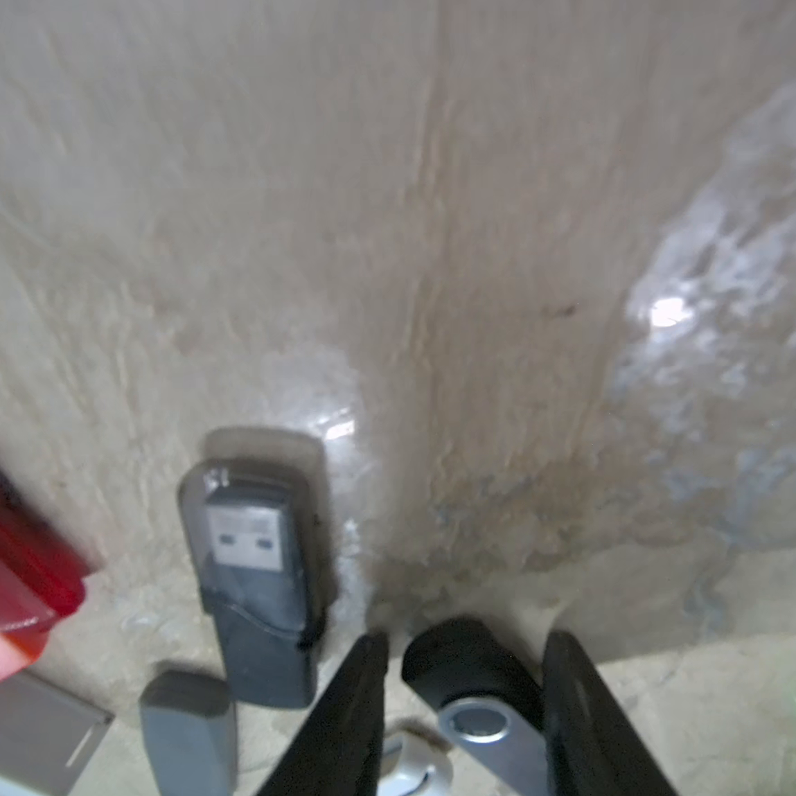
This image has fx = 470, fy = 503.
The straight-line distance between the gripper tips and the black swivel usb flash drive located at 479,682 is 0.2 in.
